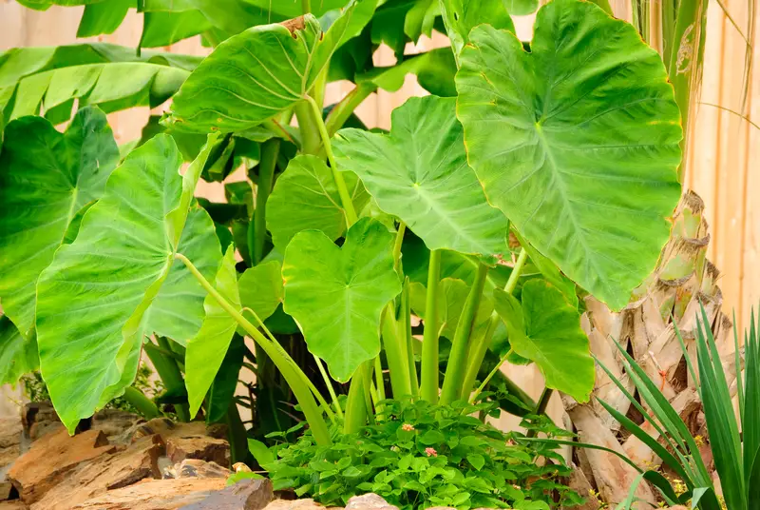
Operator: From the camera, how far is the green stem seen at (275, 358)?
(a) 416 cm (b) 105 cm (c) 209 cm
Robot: (c) 209 cm
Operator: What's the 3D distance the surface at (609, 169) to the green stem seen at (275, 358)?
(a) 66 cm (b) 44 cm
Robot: (a) 66 cm
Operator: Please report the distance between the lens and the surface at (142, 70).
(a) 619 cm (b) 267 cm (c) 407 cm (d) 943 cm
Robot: (b) 267 cm
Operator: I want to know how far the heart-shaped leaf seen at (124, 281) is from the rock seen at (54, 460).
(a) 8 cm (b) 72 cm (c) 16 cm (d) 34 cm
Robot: (b) 72 cm
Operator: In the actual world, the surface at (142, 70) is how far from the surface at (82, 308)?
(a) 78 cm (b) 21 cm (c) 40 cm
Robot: (a) 78 cm
